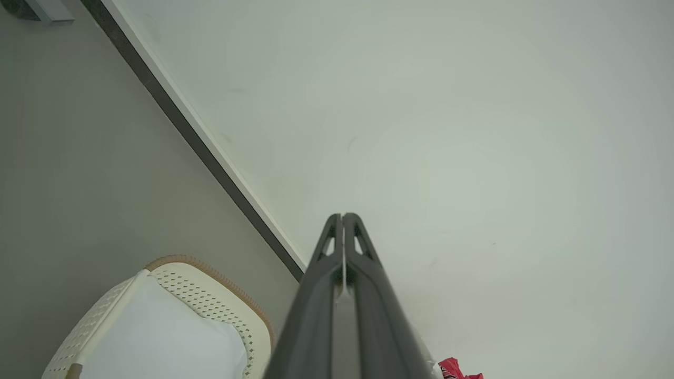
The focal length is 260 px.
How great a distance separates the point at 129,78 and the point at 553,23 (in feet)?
2.72

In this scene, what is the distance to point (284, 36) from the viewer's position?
18.98 inches

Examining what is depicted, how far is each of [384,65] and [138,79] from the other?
1.766 feet

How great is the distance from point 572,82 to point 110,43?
3.032ft

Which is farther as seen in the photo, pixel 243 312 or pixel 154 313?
pixel 243 312

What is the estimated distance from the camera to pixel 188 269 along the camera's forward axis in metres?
0.40

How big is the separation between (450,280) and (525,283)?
0.21 metres

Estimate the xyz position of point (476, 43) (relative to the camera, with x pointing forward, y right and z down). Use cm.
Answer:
(44.6, 24.5, -28.1)

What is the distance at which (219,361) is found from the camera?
0.46m

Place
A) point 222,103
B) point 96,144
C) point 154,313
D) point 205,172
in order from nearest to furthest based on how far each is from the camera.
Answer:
point 154,313, point 96,144, point 222,103, point 205,172

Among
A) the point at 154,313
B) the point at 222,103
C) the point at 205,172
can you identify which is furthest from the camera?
the point at 205,172

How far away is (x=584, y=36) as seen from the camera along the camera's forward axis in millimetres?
413

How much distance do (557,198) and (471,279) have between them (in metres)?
0.32

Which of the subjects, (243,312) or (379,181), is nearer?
(243,312)

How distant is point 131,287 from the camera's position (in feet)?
0.98

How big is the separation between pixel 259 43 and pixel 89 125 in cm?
34.7

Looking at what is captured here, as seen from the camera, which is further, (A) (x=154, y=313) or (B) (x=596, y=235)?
(B) (x=596, y=235)

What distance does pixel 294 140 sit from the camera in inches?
23.46

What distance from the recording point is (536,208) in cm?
60.3

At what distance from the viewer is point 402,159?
1.920 ft

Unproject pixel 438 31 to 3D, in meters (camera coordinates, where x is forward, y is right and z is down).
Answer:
(0.444, 0.177, -0.299)

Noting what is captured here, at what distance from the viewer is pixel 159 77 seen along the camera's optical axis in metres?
0.54

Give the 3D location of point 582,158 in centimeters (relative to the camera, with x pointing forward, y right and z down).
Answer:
(52.3, 51.6, -8.9)
